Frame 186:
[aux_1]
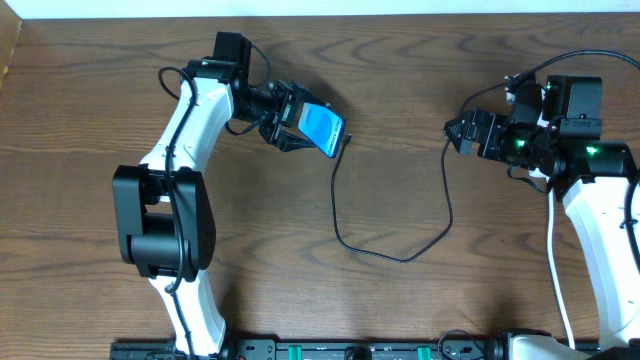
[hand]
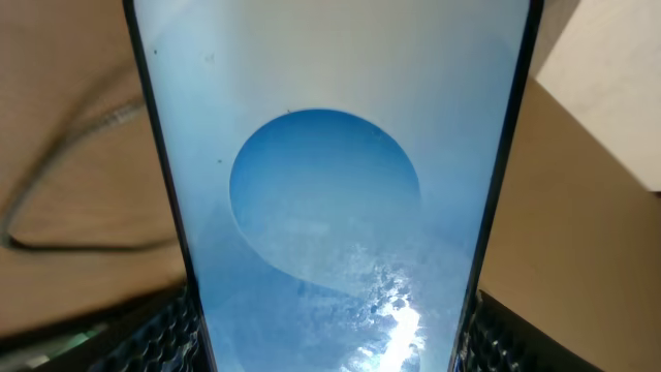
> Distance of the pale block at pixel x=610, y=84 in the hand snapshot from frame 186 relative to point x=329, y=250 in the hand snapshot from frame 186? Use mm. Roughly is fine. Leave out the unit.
754
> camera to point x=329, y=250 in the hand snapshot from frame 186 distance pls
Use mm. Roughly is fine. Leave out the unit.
83
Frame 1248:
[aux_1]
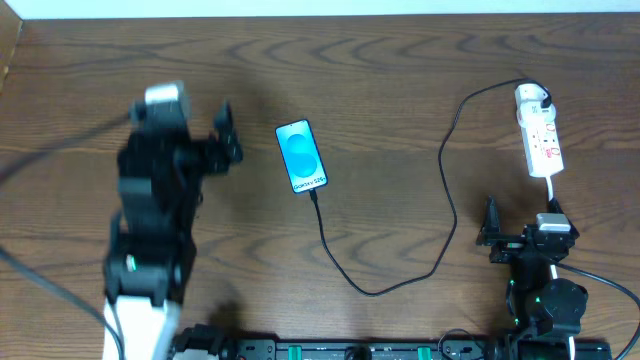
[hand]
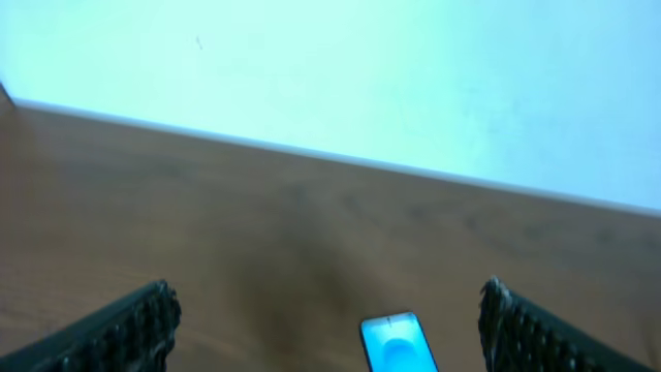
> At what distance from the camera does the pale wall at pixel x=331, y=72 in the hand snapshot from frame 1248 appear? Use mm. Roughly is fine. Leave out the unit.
499
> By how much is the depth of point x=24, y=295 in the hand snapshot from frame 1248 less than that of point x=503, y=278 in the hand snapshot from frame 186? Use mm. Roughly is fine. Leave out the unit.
451
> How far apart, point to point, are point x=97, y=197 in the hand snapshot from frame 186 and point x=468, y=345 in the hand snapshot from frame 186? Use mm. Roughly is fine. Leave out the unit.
237
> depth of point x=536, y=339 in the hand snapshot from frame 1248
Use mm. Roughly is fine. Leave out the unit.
77
